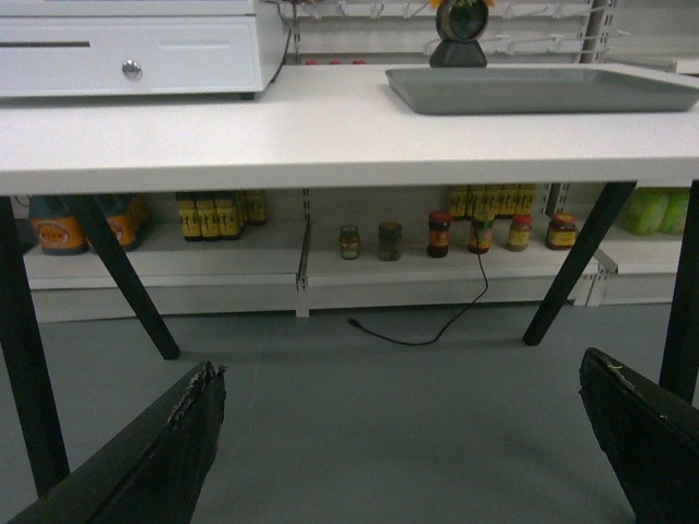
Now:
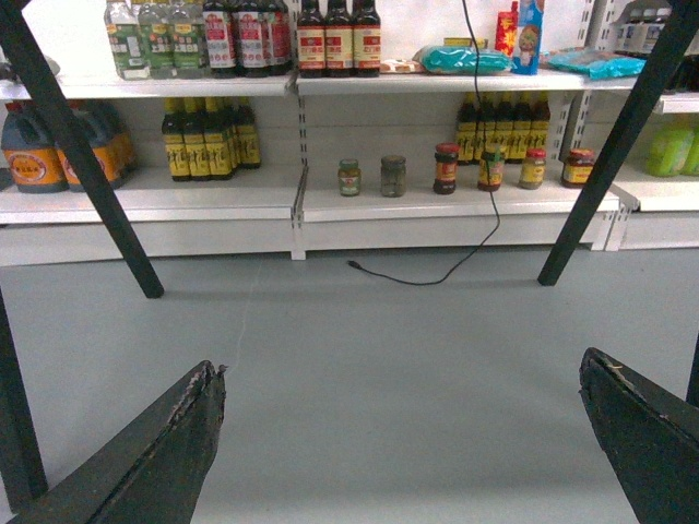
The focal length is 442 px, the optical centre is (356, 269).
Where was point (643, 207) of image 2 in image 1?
[620, 271]
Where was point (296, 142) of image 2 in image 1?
[300, 199]
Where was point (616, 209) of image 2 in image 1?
[596, 272]
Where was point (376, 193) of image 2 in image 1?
[374, 256]
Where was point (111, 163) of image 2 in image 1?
[129, 227]
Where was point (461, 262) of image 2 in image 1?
[454, 319]
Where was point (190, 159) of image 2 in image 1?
[201, 222]
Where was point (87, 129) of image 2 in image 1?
[107, 200]
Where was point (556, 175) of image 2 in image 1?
[542, 234]
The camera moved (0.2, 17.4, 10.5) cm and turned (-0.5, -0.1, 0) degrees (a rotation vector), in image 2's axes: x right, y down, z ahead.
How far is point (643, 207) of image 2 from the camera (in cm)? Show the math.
Same point in image 1: (620, 271)
Lens distortion: small
Without the rotation = (620, 271) rotated by (0.5, 0.1, 0) degrees = (621, 267)
Shift in y = 267 - 207 = 60 px
Pixels from centre = 267 - 269 = -2 px
Depth = (focal length * move down - pixels from centre * move ahead) / shift = (442 * 17.4 - (-2) * 10.5) / 60 = (7690.8 - (-21)) / 60 = 7711.8 / 60 = 128.5 cm
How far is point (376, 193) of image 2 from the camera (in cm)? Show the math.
Same point in image 1: (374, 256)
Lens distortion: small
Without the rotation = (374, 256) rotated by (0.5, 0.1, 0) degrees = (375, 252)
Shift in y = 252 - 193 = 59 px
Pixels from centre = 252 - 269 = -17 px
Depth = (focal length * move down - pixels from centre * move ahead) / shift = (442 * 17.4 - (-17) * 10.5) / 59 = (7690.8 - (-178.5)) / 59 = 7869.3 / 59 = 133.4 cm
